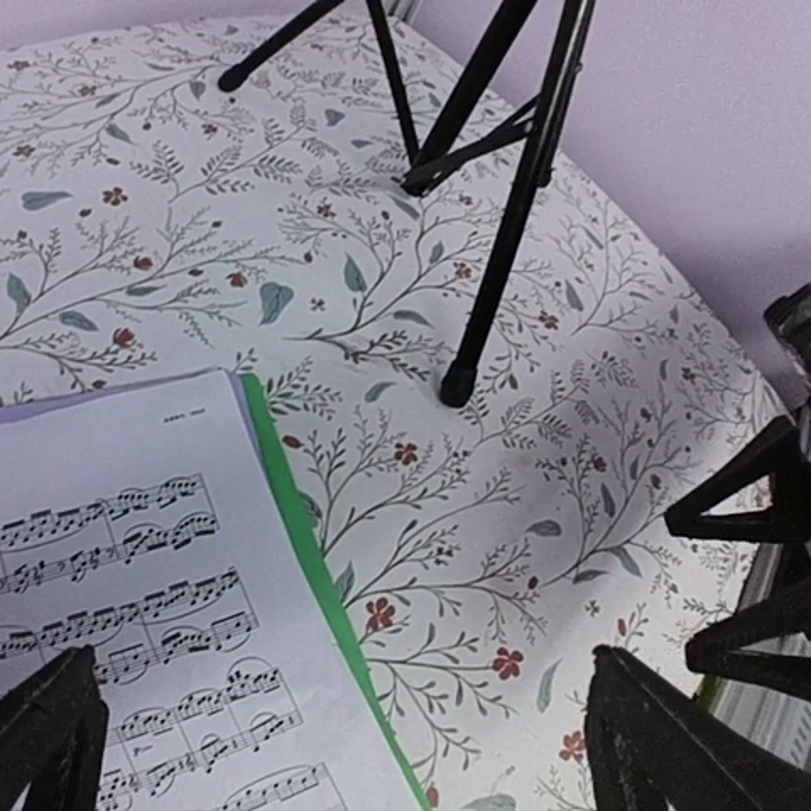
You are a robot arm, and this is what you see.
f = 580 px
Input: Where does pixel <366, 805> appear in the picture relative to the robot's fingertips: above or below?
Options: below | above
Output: below
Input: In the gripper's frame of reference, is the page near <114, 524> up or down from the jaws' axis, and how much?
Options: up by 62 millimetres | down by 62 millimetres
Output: down by 62 millimetres
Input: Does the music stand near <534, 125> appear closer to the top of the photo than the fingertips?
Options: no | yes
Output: yes
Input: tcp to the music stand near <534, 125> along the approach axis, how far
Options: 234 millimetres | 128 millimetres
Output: 234 millimetres
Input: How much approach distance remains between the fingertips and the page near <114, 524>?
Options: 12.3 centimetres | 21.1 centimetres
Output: 12.3 centimetres
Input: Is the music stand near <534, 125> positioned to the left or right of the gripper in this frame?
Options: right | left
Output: right
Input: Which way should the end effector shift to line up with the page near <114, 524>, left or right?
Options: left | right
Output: left
